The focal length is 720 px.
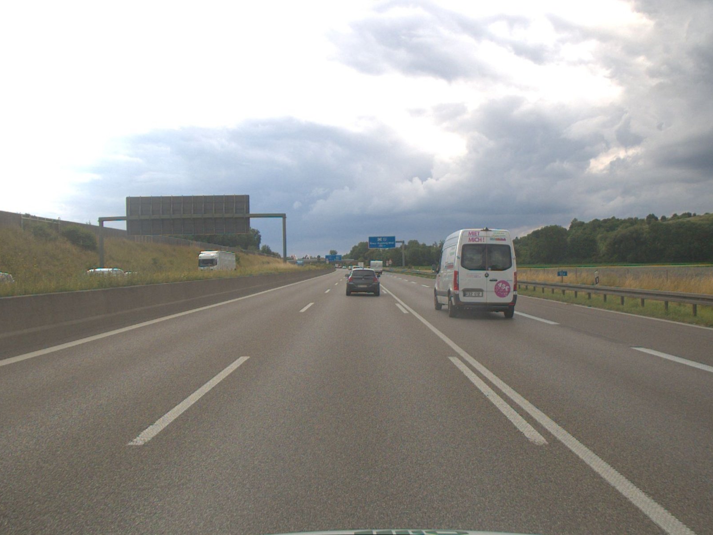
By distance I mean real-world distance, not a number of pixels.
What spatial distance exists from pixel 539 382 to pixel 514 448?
3.72m

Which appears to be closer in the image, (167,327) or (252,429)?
(252,429)

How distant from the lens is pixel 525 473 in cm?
535

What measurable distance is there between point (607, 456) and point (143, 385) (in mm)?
5848

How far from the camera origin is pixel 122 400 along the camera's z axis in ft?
27.3

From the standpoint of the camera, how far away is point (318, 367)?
11.0m

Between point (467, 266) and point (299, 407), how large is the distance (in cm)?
1349

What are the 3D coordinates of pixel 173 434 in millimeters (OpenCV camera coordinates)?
(-1668, 1445, 6591)

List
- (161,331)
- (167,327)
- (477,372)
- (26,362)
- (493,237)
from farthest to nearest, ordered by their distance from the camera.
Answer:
(493,237) → (167,327) → (161,331) → (26,362) → (477,372)

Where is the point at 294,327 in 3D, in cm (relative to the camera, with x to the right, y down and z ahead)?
(-156, 143, 1816)

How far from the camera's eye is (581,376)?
9.98 meters

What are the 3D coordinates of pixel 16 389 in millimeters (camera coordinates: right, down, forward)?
(-4188, 1438, 8970)

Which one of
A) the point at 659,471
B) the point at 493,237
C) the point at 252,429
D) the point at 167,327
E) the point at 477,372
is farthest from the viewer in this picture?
the point at 493,237

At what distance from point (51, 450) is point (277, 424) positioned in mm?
2023

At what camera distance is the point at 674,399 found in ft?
27.6

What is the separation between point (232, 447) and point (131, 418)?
1.59 m

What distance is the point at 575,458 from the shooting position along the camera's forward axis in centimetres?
578

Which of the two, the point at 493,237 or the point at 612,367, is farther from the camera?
the point at 493,237

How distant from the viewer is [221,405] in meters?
8.02

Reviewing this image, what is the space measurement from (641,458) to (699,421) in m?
1.86

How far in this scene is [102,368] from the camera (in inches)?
431

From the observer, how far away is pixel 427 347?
45.2 feet
